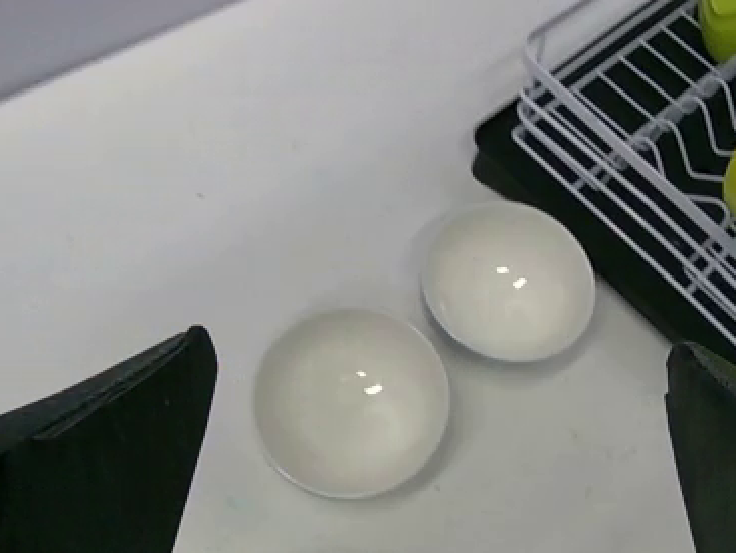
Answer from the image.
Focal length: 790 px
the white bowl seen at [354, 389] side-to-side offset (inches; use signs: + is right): -3
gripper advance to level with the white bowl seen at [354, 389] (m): 0.18
